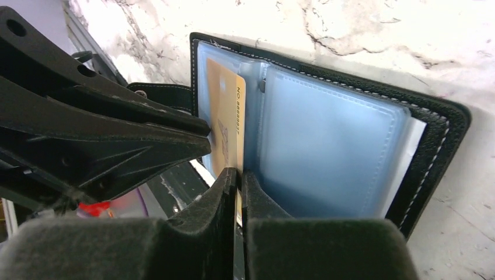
left or right for the black bifold card holder at 353,139 Answer: right
Measured only along the gripper's pointing direction, how far away from the fingertips is the gold credit card at 226,81? Answer: ~3.2 cm
If I wanted my jaws lined up with the gold credit card at 226,81, how far would I slide sideways? Answer: left: 0.7 cm
